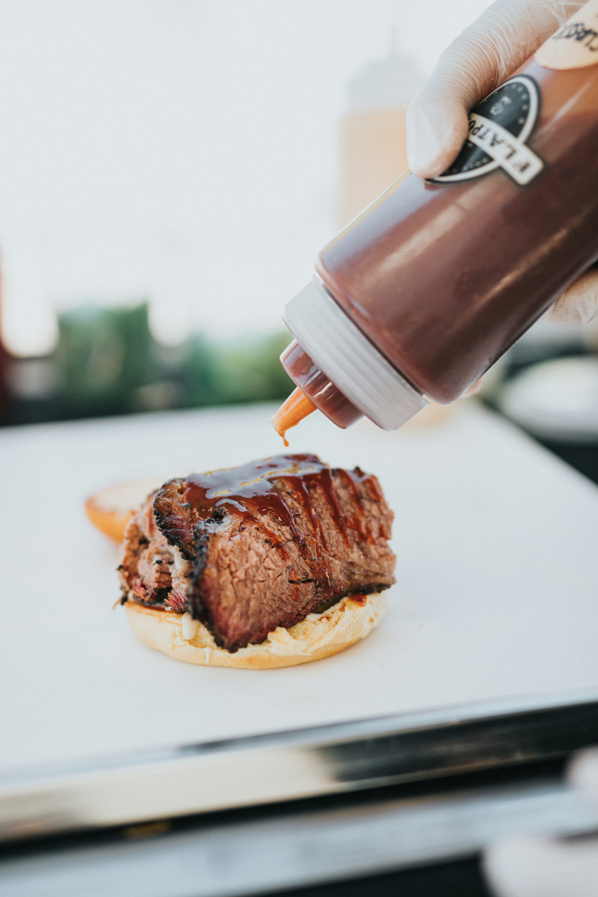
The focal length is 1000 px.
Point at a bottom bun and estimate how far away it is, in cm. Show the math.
Location: (268, 650)
Endpoints: (139, 639), (379, 620)
Size in pixels = √((379 − 139)² + (639 − 620)²) = 241 px
True size ≈ 10.0 cm
Depth = focal length × true size ÷ size in pixels = 1000 × 10.0 ÷ 241 = 41.5 cm
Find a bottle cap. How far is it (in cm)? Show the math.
Location: (350, 358)
Endpoints: (295, 297), (406, 421)
Size in pixels = √((406 − 295)² + (421 − 297)²) = 166 px
True size ≈ 6.1 cm
Depth = focal length × true size ÷ size in pixels = 1000 × 6.1 ÷ 166 = 36.7 cm
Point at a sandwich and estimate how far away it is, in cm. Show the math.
Location: (258, 562)
Endpoints: (121, 587), (390, 535)
Size in pixels = √((390 − 121)² + (587 − 535)²) = 274 px
True size ≈ 11.4 cm
Depth = focal length × true size ÷ size in pixels = 1000 × 11.4 ÷ 274 = 41.6 cm
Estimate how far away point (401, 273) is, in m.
0.36
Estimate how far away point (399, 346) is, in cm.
35.6
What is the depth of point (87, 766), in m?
0.36
